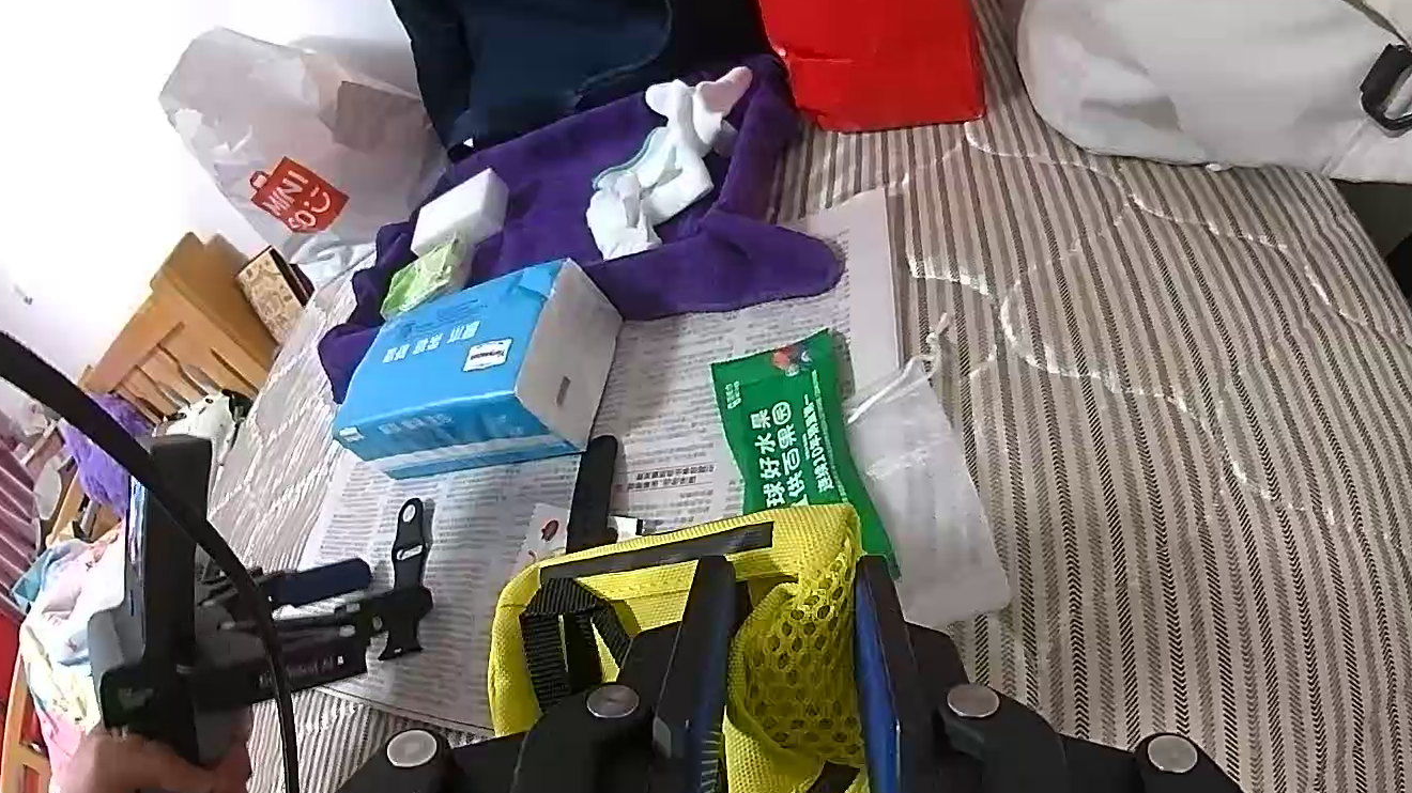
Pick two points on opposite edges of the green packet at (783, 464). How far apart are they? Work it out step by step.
True span ≈ 4.3 cm
Edges: (742, 476), (847, 447)
Apparent span = sqrt((847 - 742)^2 + (476 - 447)^2) = 109 px
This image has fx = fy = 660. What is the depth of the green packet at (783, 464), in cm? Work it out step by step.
Depth = focal length * true span / apparent span = 660 * 4.3 / 109 = 26.0 cm
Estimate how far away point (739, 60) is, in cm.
42.1
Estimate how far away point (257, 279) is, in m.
0.804
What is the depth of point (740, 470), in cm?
25.9
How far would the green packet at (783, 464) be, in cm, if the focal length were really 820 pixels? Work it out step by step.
Depth = focal length * true span / apparent span = 820 * 4.3 / 109 = 32.3 cm
